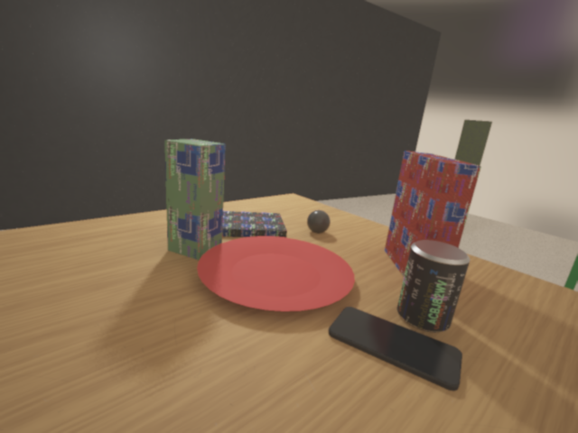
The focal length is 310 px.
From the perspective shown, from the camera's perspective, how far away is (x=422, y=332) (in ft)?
1.405

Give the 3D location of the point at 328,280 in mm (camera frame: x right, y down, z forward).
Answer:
(66, 107, 527)

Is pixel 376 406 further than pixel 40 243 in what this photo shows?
No

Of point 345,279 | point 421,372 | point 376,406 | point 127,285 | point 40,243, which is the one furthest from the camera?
point 40,243

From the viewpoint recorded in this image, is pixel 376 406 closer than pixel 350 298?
Yes

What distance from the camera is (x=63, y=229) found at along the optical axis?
0.641 m

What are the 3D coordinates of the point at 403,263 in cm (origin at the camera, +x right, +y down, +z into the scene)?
(21.4, 8.9, 58.6)

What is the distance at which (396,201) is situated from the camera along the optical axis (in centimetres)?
65.0

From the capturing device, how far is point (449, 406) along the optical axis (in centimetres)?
31.7

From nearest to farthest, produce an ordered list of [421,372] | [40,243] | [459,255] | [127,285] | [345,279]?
[421,372] < [459,255] < [127,285] < [345,279] < [40,243]

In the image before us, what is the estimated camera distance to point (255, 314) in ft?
1.416

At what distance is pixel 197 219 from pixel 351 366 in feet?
1.118

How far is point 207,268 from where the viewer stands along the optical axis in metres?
0.512

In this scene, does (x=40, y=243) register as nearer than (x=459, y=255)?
No

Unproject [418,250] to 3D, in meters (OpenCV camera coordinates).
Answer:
(0.173, 0.045, 0.420)

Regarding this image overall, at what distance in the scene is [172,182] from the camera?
547 millimetres

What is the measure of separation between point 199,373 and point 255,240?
1.104 feet

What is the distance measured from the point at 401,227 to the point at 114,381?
51.3 centimetres

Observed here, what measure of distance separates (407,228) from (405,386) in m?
0.306

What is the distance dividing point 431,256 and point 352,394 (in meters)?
0.195

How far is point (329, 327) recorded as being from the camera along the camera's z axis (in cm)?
40.8

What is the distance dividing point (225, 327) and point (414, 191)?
39.4cm

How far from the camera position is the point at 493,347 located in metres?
0.411
